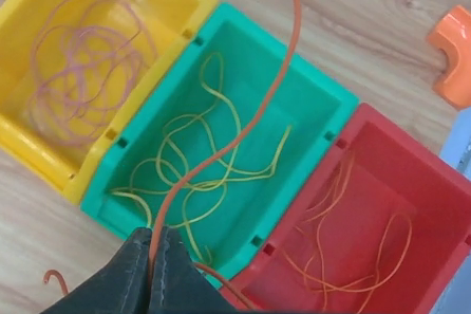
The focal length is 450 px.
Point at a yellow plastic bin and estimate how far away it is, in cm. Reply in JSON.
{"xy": [171, 2], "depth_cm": 34.5}
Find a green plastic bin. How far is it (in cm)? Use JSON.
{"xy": [312, 108], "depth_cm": 34.9}
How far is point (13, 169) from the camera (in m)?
0.381
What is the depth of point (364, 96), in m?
0.396
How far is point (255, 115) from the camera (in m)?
0.374
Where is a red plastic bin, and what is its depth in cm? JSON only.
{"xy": [404, 185], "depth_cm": 36.5}
